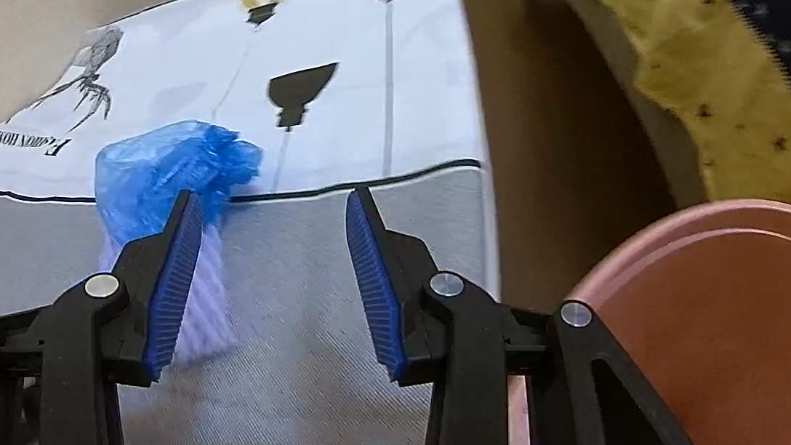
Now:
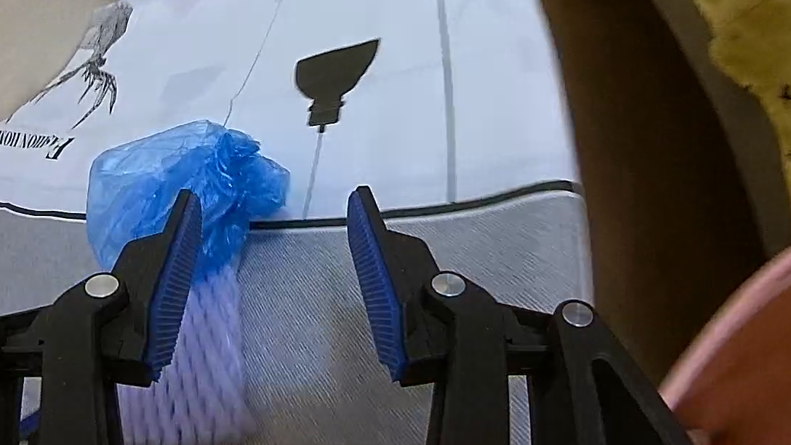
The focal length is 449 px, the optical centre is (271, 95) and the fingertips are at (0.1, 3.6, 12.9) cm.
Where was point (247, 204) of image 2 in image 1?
[229, 173]
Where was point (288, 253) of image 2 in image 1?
[261, 217]
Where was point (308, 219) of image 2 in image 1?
[277, 193]
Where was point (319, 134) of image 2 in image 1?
[286, 133]
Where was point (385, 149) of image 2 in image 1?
[337, 141]
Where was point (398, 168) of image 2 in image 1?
[346, 154]
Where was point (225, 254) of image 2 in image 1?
[210, 215]
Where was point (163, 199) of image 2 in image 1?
[162, 173]
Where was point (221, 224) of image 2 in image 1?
[208, 189]
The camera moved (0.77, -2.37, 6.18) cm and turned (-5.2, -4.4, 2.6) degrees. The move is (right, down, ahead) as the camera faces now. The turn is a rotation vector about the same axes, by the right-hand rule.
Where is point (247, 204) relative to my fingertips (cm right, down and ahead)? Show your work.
In image 1: (229, 173)
Lens distortion: small
With the camera's turn undone = (229, 173) rotated by (5.2, 4.4, -2.6) degrees = (267, 132)
Shift in y = 132 − 204 = -72 px
Pixels from centre = 132 − 95 = 37 px
Depth = (focal length × move down − pixels from centre × move ahead) ÷ shift = (449 × (-2.37) − 37 × 6.18) ÷ (-72) = (-1064.13 − 228.66) ÷ (-72) = -1292.79 ÷ (-72) = 18.0 cm
Right of the camera ≈ -1.0 cm
Down from the camera ≈ 4.5 cm
Offset = (right, down, depth) − fingertips = (-1.0, 4.5, 18.0) − (0.1, 3.6, 12.9) = (-1.1, 0.9, 5.1) cm
Between the fingers? no
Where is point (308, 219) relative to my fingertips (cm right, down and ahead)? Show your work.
In image 1: (277, 193)
Lens distortion: small
With the camera's turn undone = (277, 193) rotated by (5.2, 4.4, -2.6) degrees = (315, 150)
Shift in y = 150 − 219 = -69 px
Pixels from centre = 150 − 95 = 55 px
Depth = (focal length × move down − pixels from centre × move ahead) ÷ shift = (449 × (-2.37) − 55 × 6.18) ÷ (-69) = (-1064.13 − 339.9) ÷ (-69) = -1404.03 ÷ (-69) = 20.3 cm
Right of the camera ≈ 1.7 cm
Down from the camera ≈ 5.8 cm
Offset = (right, down, depth) − fingertips = (1.7, 5.8, 20.3) − (0.1, 3.6, 12.9) = (1.6, 2.2, 7.4) cm
Between the fingers? no
